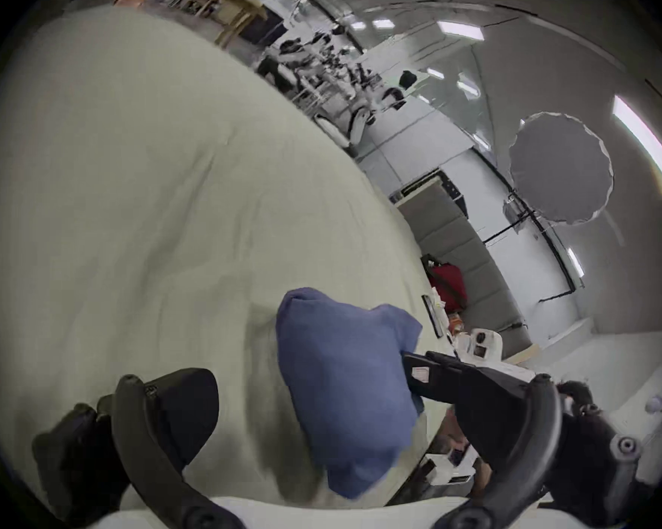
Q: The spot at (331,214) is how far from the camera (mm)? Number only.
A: 379
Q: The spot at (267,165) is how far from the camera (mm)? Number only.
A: 284
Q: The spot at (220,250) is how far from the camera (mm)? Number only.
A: 155
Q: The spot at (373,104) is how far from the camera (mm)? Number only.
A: 1868
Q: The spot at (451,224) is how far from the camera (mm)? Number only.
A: 1097
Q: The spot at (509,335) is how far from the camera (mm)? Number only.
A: 724
